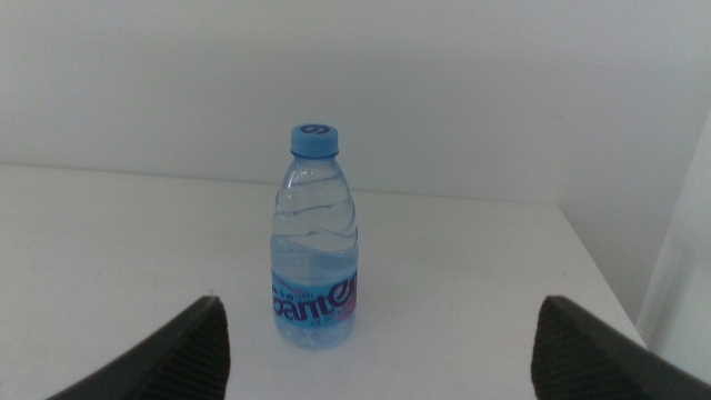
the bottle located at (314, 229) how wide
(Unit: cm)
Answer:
Approximately 5.9 centimeters
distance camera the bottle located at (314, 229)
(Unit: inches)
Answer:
Approximately 13.2 inches
